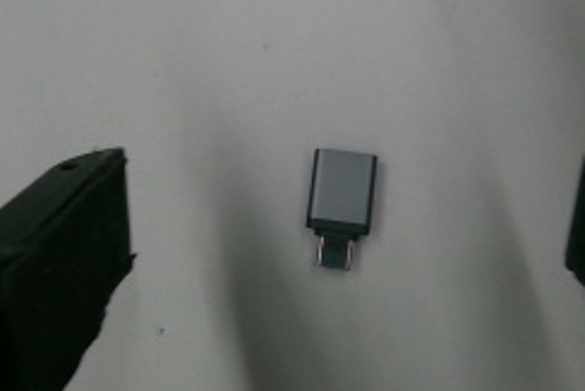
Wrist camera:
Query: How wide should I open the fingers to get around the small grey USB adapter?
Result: 13 mm, roughly.
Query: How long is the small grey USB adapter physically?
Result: About 27 mm.
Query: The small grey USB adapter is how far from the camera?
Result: It's about 120 mm away.
